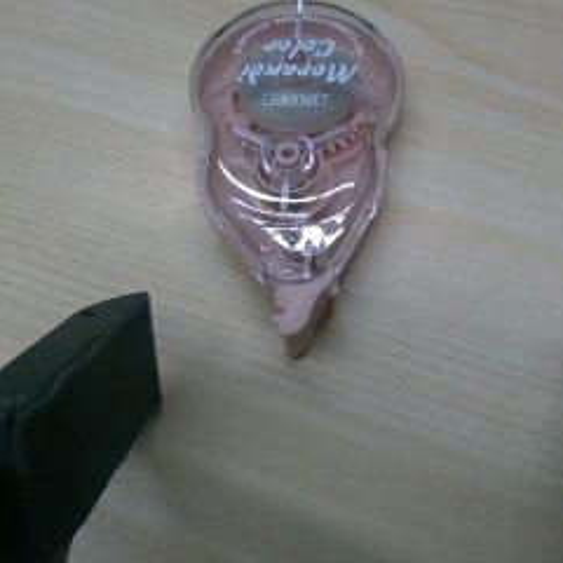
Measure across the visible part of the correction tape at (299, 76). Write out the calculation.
True size ~ 4.1 cm
Edge pixels: (199, 156), (381, 194)
Size in pixels = sqrt((381 - 199)**2 + (194 - 156)**2) = 186 px
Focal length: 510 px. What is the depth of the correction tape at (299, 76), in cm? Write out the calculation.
Distance = focal length * true size / size in pixels = 510 * 4.1 / 186 = 11.2 cm
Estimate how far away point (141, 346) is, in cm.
7.9
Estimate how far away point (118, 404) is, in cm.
7.3
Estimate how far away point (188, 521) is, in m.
0.09
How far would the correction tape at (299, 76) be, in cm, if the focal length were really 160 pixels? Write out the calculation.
Distance = focal length * true size / size in pixels = 160 * 4.1 / 186 = 3.5 cm
